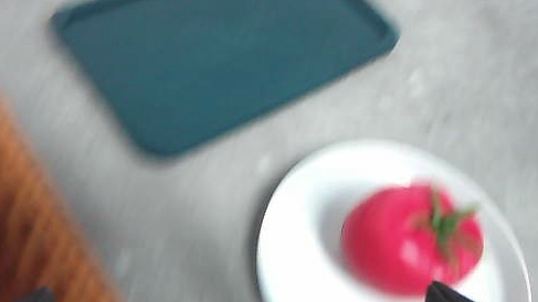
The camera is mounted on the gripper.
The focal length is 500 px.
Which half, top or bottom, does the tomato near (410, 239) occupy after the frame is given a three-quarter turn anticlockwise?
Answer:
bottom
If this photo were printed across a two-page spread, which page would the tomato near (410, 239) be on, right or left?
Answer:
right
